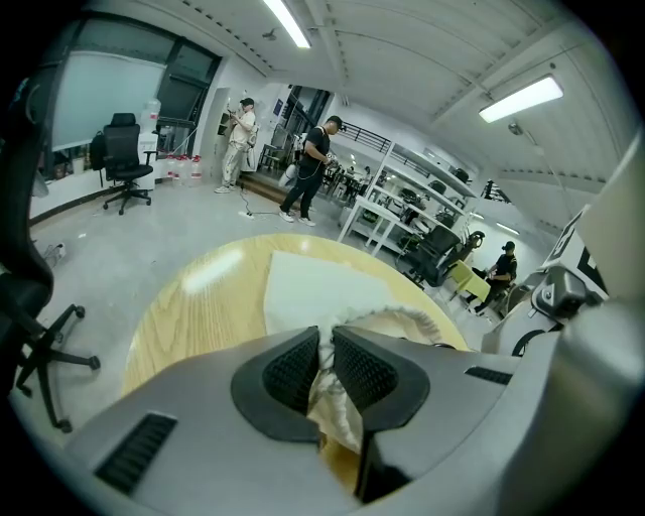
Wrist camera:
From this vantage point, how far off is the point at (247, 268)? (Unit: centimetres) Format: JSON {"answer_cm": 24.0}
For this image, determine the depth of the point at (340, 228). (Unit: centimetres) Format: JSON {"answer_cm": 316.0}
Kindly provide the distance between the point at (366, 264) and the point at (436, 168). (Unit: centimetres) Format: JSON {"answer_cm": 301.3}
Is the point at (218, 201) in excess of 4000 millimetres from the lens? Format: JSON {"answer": false}
